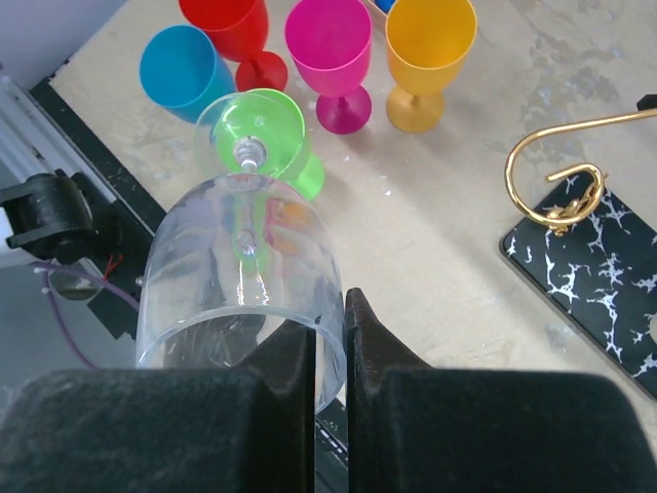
Which of the spot at pixel [206, 101] or the spot at pixel [456, 324] is the shorter distance from the camera? The spot at pixel [206, 101]
I'd like the distance from the camera to the spot at pixel [273, 277]. Round it. About 11 cm
depth of the spot at pixel [316, 102]
Round it. About 55 cm
How far from the camera would you say the spot at pixel [141, 281] is? Round it. About 54 cm
Now find how far the spot at pixel [273, 277] is from the spot at pixel [316, 102]. Round it. About 48 cm
Camera-to-spot at pixel [293, 165] range? Round it. About 38 cm
How much distance separates the camera from the spot at pixel [31, 22]? Round it. About 56 cm
how far between the spot at pixel [456, 324] and the spot at pixel [206, 101]
Round it. About 38 cm
